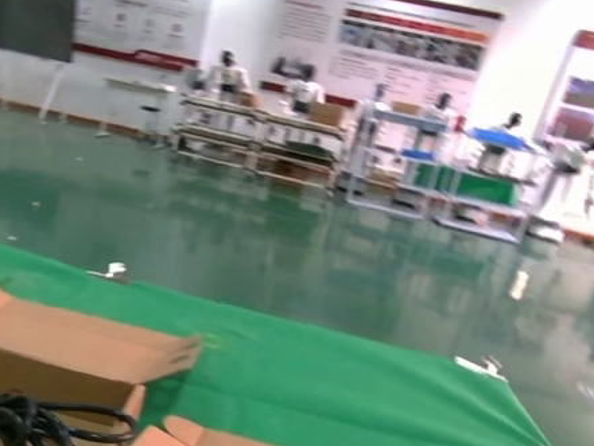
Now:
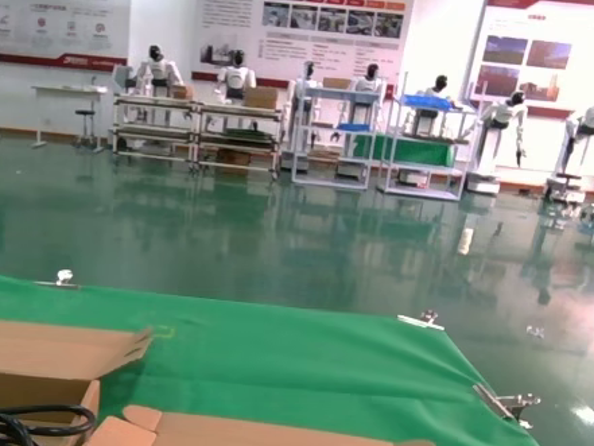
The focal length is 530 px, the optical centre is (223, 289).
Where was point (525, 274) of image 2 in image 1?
[579, 328]
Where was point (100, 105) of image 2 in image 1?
[166, 103]
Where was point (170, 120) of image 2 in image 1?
[233, 126]
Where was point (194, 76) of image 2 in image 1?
[263, 85]
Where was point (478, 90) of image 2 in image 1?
[553, 132]
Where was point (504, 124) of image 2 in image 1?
[577, 170]
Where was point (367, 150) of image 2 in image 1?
[427, 179]
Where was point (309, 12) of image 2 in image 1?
[386, 34]
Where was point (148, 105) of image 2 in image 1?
[213, 109]
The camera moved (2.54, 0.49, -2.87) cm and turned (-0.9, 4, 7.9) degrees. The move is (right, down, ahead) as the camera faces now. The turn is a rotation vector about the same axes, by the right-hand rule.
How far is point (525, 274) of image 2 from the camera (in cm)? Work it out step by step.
Match in image 1: (579, 328)
Lens distortion: small
Without the rotation = (579, 328) rotated by (0.9, -4, -7.9) degrees = (529, 273)
Shift in x = 529 - 525 = 4 px, too small to triangulate
Estimated depth ~ 372.4 cm
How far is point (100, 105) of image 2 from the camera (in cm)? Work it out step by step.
Match in image 1: (166, 103)
Lens distortion: small
Without the rotation = (166, 103) rotated by (0.9, -4, -7.9) degrees = (102, 104)
Shift in x = 102 - 100 = 2 px, too small to triangulate
Estimated depth ~ 591.7 cm
